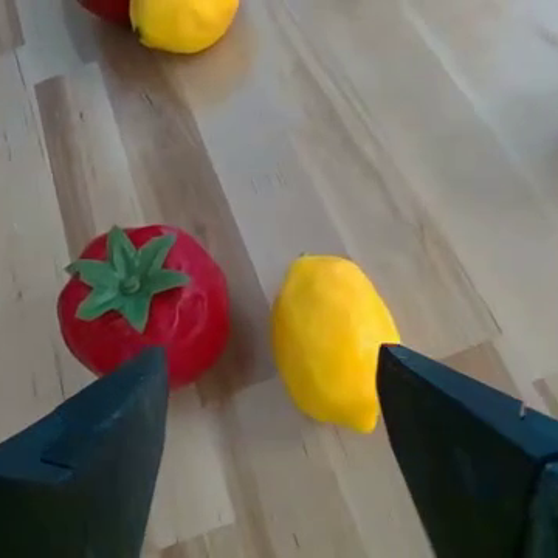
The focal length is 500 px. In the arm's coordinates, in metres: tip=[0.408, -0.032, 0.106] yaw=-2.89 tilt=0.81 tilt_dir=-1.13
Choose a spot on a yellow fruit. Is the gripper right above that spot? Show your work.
Yellow fruit: at (334, 340)
Spot straight below the gripper: (314, 433)
Error right in the image ≈ 0.012 m
Error up in the image ≈ 0.025 m
Image right, in the arm's axes = (cos(yaw), sin(yaw)) = (cos(-2.89), sin(-2.89)) = (-0.969, -0.249)
Image up, in the arm's axes = (-sin(yaw), cos(yaw)) = (0.249, -0.969)
Move = error right × image right + error up × image up = 0.012 × (-0.969, -0.249) + 0.025 × (0.249, -0.969) = (-0.005, -0.027) m
Target = tip + move = (0.408, -0.032) + (-0.005, -0.027) = (0.403, -0.059) m
Distance to move = √((-0.005)² + (-0.027)²) = 0.027 m
Lined up (within 0.02 m)? 0.027 ≥ 0.02, so no
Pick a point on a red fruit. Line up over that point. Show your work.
Red fruit: at (146, 303)
Spot straight below the gripper: (314, 433)
Error right in the image ≈ -0.052 m
Error up in the image ≈ 0.036 m
Image right, in the arm's axes = (cos(yaw), sin(yaw)) = (cos(-2.89), sin(-2.89)) = (-0.969, -0.249)
Image up, in the arm's axes = (-sin(yaw), cos(yaw)) = (0.249, -0.969)
Move = error right × image right + error up × image up = -0.052 × (-0.969, -0.249) + 0.036 × (0.249, -0.969) = (0.059, -0.022) m
Target = tip + move = (0.408, -0.032) + (0.059, -0.022) = (0.467, -0.054) m
Distance to move = √(0.059² + (-0.022)²) = 0.063 m
Lined up to begin with (within 0.02 m)? 0.063 ≥ 0.02, so no
